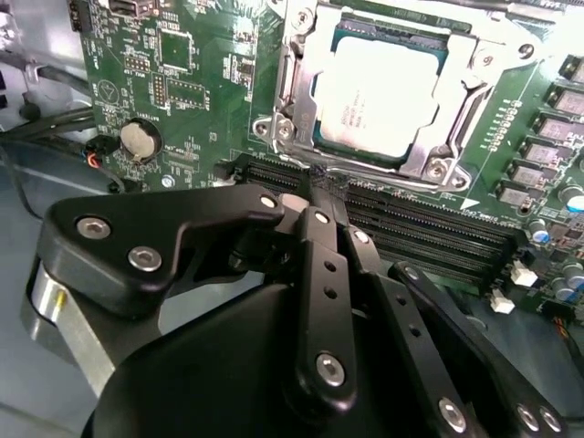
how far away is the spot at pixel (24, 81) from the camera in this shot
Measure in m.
Estimated at 0.217 m.
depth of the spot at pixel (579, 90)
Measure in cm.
12.7 cm.
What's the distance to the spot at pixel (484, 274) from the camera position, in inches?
The camera is 7.1 in from the spot at pixel (484, 274).
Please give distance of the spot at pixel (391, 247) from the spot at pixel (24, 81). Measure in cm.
Just about 23.7 cm.
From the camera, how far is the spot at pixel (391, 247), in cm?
Roughly 19.0 cm.
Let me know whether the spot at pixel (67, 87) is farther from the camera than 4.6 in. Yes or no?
Yes.
